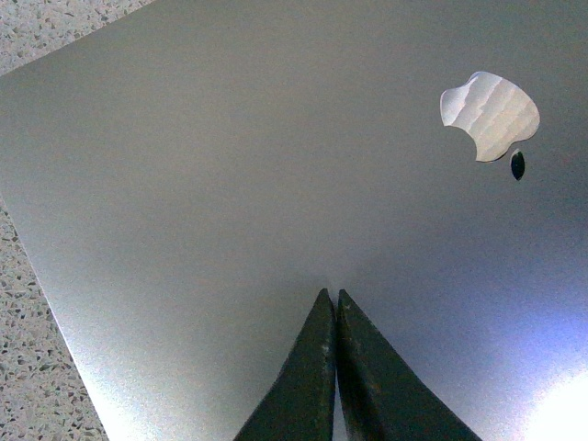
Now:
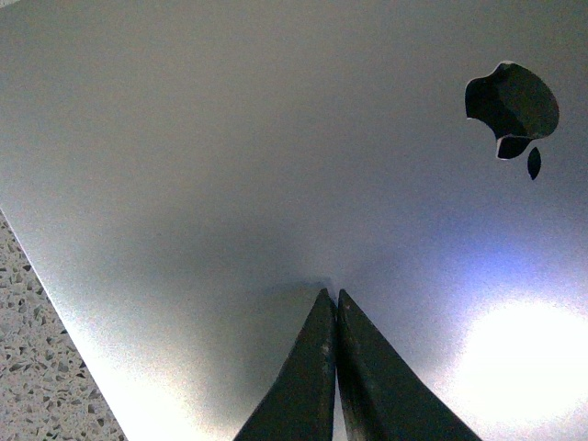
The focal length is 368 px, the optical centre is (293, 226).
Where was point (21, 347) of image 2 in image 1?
[49, 350]
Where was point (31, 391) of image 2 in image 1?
[58, 388]
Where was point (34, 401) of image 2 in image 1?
[61, 395]
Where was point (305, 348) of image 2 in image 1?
on the gripper
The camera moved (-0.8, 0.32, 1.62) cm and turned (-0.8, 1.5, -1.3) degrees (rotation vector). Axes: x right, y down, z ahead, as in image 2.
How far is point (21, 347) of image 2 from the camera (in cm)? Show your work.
Match in image 1: (49, 350)
Lens distortion: small
Without the rotation = (49, 350) rotated by (0.8, -1.5, 1.3) degrees = (33, 341)
Disparity in x = 33 - 21 = 12 px
Pixels from centre = 33 - 293 = -260 px
Depth = (focal length × move right - pixels from centre × move ahead) / disparity = (368 × (-0.8) - (-260) × 1.62) / 12 = (-294.4 - (-421.2)) / 12 = 126.8 / 12 = 10.6 cm
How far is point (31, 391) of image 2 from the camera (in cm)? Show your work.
Match in image 1: (58, 388)
Lens distortion: small
Without the rotation = (58, 388) rotated by (0.8, -1.5, 1.3) degrees = (42, 379)
Disparity in y = 379 - 391 = -12 px
Pixels from centre = 379 - 226 = 153 px
Depth = (focal length × move down - pixels from centre × move ahead) / disparity = (368 × 0.32 - 153 × 1.62) / (-12) = (117.76 - 247.86) / (-12) = -130.1 / (-12) = 10.8 cm
